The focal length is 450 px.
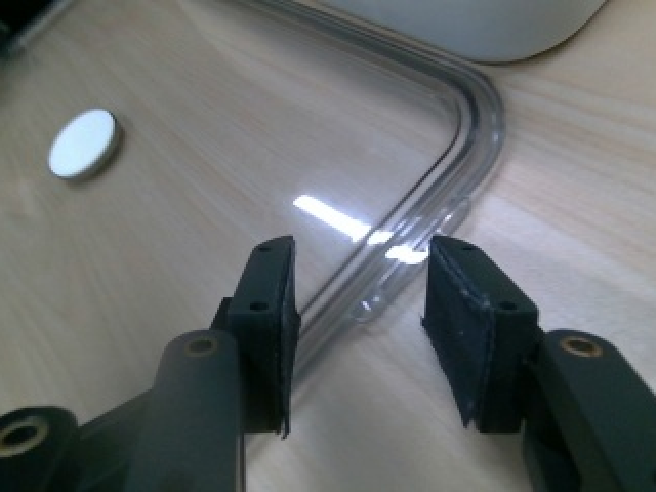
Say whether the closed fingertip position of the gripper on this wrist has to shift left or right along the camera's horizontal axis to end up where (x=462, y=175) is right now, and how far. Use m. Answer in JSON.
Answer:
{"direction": "right", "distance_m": 0.029}

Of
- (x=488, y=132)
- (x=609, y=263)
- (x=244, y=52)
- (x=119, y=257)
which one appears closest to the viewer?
(x=609, y=263)

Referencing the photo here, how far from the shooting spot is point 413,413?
0.102 m

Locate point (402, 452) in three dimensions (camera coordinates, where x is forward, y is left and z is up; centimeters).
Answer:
(10.0, -1.7, -4.6)

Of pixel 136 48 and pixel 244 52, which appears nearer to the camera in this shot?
pixel 244 52

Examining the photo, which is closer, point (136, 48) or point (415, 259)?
point (415, 259)

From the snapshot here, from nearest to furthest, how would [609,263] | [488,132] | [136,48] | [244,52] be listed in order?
[609,263] < [488,132] < [244,52] < [136,48]

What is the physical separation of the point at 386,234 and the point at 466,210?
0.072 ft

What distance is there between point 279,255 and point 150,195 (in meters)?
0.102

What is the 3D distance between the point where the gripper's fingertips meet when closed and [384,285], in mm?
9

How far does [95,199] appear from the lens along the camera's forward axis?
0.593 feet

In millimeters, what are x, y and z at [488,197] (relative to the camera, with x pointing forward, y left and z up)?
(117, -42, 13)

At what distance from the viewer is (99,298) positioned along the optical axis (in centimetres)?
15.6

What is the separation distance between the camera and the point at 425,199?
0.401 ft

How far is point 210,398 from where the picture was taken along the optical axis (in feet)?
0.183

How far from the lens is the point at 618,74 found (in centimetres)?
11.8

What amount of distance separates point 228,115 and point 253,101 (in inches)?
0.44

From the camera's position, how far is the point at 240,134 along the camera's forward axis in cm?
16.3

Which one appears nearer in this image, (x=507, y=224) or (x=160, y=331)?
(x=507, y=224)

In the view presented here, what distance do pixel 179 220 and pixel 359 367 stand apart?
0.281ft

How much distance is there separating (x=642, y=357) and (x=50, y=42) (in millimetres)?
329

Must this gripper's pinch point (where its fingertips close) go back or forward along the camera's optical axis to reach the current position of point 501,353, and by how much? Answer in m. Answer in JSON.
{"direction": "back", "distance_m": 0.043}

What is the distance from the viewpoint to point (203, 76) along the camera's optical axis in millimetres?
188

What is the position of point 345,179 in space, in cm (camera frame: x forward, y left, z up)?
(13.6, -0.5, 2.0)

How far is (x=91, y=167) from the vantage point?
0.606 feet

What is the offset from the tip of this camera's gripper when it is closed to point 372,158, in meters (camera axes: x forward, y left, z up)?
(0.023, -0.006, 0.035)

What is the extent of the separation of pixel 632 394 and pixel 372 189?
0.283ft
